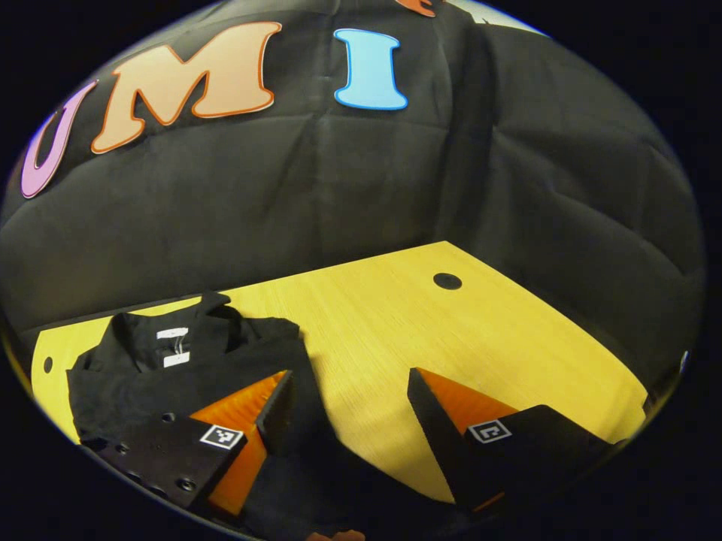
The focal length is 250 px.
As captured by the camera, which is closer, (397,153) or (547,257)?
(397,153)

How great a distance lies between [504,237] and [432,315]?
60.4 centimetres

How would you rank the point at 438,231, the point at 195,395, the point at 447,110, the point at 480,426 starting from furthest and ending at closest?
the point at 438,231 > the point at 447,110 > the point at 195,395 > the point at 480,426

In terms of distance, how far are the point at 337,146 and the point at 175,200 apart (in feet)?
0.963

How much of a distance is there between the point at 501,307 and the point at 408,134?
16.61 inches

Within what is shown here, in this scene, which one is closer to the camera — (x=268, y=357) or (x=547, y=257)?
(x=268, y=357)

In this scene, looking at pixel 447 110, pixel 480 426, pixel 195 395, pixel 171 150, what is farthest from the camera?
pixel 447 110

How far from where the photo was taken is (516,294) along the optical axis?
0.380 metres

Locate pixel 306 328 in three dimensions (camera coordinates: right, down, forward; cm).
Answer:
(-7.3, 8.9, 30.6)

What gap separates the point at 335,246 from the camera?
1.587 feet

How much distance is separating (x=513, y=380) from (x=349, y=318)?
24.9cm

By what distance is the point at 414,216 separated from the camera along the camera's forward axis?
544 mm

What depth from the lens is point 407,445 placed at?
169 millimetres

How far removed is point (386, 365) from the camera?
25.9cm

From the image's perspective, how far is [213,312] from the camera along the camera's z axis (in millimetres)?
262

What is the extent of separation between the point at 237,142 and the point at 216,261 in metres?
0.235

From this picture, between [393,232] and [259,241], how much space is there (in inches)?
11.76

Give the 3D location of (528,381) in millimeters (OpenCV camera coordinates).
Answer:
(222, 162, 223)

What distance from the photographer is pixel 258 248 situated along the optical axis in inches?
15.61

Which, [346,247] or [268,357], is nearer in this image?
[268,357]

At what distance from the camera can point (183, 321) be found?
275mm

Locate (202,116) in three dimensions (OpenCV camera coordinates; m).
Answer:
(-0.237, -0.271, 0.229)

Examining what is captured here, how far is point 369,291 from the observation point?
384 mm
